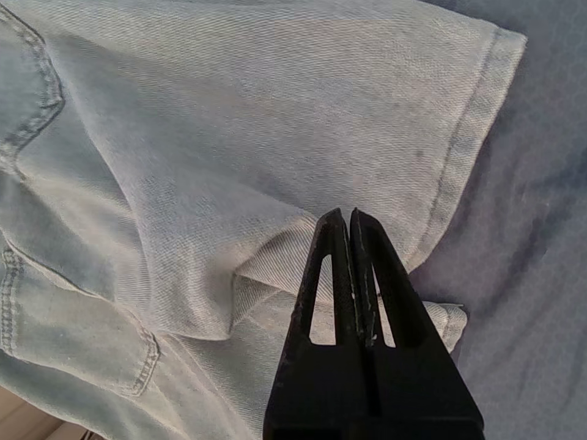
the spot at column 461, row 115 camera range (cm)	19.5
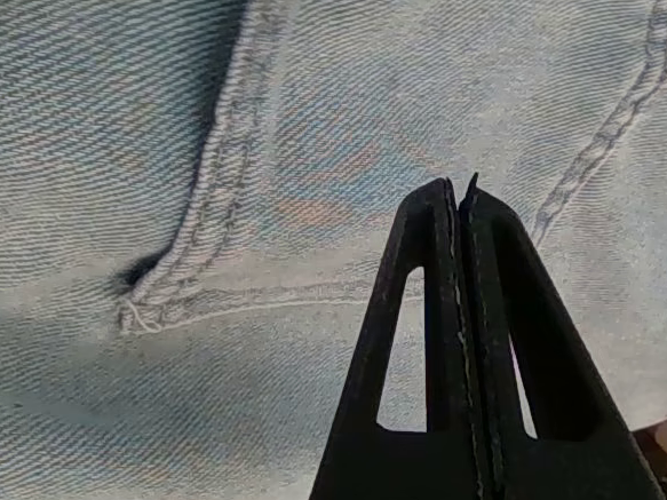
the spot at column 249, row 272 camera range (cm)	15.5
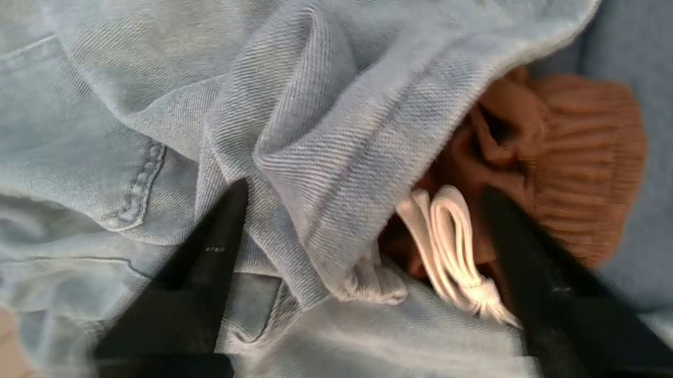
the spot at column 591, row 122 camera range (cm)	12.7
